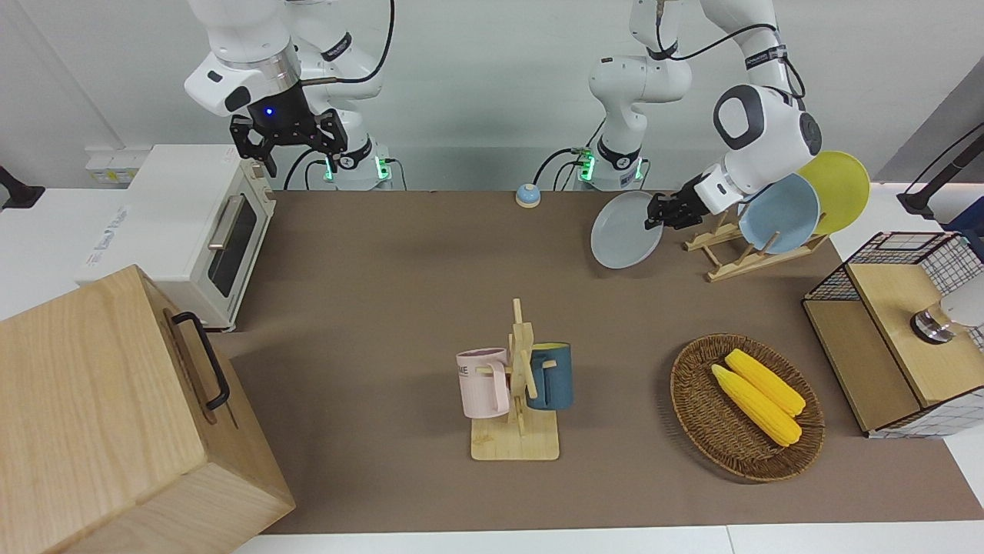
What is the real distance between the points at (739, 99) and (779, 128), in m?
0.084
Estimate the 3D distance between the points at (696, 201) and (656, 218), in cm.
10.6
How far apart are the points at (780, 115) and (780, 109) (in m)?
0.011
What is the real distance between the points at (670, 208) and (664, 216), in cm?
2.7
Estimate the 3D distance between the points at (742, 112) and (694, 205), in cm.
18.3
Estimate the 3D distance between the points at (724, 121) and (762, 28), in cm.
19.3
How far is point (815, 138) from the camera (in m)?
0.756
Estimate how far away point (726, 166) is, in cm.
84.2
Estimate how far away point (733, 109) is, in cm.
80.9
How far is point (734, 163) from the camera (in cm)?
82.8
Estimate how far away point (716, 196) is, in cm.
83.5
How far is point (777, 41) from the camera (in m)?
0.855
